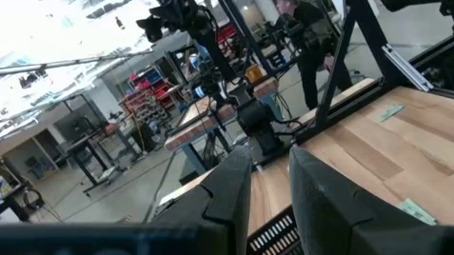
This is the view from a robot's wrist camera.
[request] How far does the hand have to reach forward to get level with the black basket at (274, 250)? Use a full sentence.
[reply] For the fingertips to be even with the black basket at (274, 250), the arm must advance 266 millimetres.
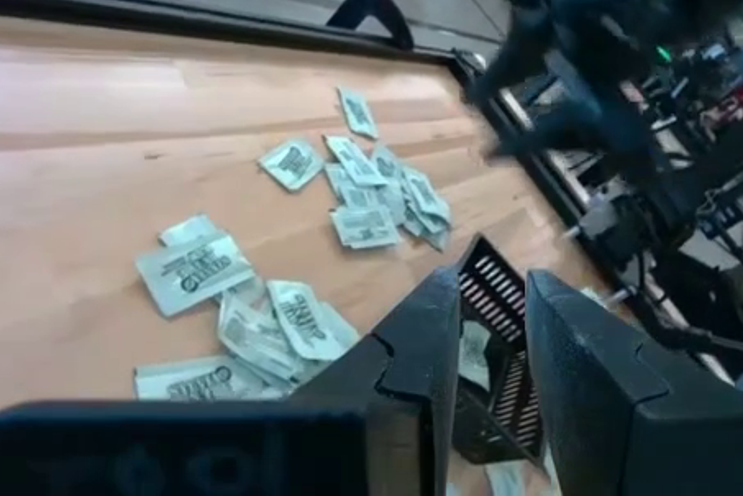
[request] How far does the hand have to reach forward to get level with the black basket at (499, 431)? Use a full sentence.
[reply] For the fingertips to be even with the black basket at (499, 431), the arm must advance 160 millimetres.
